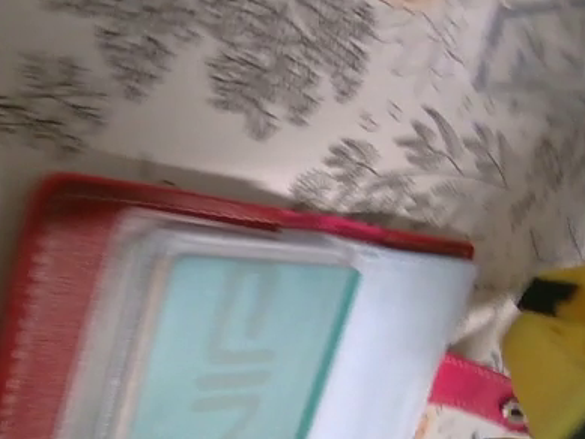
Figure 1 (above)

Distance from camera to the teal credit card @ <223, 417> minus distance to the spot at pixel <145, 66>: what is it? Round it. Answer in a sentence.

Relative to the camera, the teal credit card @ <223, 417> is deeper than the spot at pixel <145, 66> by 3 cm.

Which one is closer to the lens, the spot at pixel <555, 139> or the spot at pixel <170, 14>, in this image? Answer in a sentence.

Comparing the spot at pixel <555, 139> with the spot at pixel <170, 14>, the nearer to the camera is the spot at pixel <170, 14>.

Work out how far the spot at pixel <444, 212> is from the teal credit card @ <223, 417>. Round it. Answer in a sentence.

The segment joining the spot at pixel <444, 212> and the teal credit card @ <223, 417> has a length of 10 cm.

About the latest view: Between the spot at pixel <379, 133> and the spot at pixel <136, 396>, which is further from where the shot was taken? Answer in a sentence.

Checking the spot at pixel <136, 396> against the spot at pixel <379, 133>, the farther from the camera turns out to be the spot at pixel <379, 133>.

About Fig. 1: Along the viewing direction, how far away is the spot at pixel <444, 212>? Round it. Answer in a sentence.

The spot at pixel <444, 212> appears at a camera distance of 19 cm.

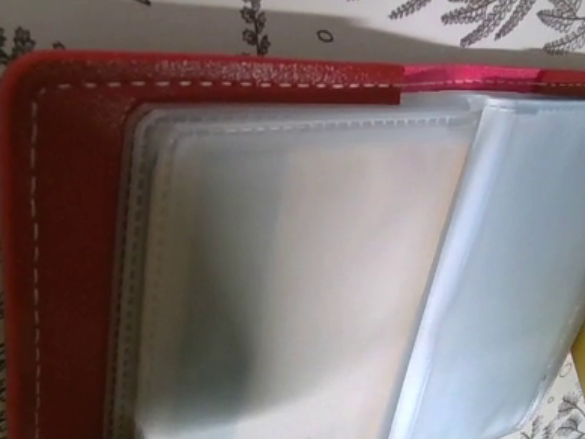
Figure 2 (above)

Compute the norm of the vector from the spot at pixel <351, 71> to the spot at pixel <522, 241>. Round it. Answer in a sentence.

The Euclidean distance from the spot at pixel <351, 71> to the spot at pixel <522, 241> measures 6 cm.

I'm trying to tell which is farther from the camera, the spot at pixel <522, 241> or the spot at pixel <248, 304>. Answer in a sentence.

Of the spot at pixel <522, 241> and the spot at pixel <248, 304>, the camera is farther from the spot at pixel <522, 241>.

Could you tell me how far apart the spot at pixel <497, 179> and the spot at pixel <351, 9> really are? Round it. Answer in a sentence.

The distance separating the spot at pixel <497, 179> and the spot at pixel <351, 9> is roughly 4 cm.

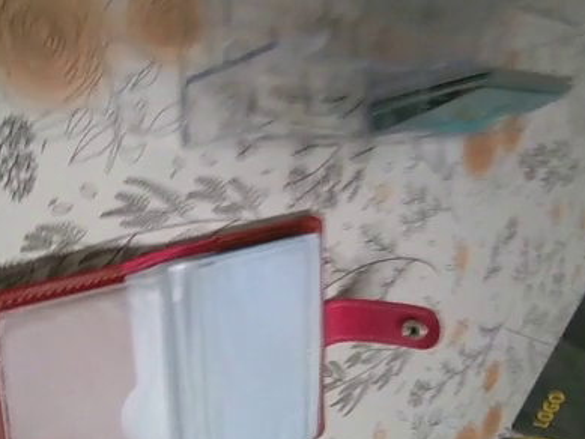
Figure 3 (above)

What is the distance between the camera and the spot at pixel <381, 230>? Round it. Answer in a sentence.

Seen from the camera, the spot at pixel <381, 230> lies at a depth of 29 cm.

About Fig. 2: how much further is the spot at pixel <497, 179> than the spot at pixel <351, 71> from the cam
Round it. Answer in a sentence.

The offset in depth of the spot at pixel <497, 179> relative to the spot at pixel <351, 71> is 3 cm.

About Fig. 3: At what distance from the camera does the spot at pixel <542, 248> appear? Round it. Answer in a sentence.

Relative to the camera, the spot at pixel <542, 248> sits at a depth of 44 cm.

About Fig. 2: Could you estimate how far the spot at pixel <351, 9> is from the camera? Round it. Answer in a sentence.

The spot at pixel <351, 9> is at a depth of 9 cm.

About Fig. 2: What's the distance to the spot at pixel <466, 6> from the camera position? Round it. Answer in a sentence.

The z-distance from the camera to the spot at pixel <466, 6> is 11 cm.

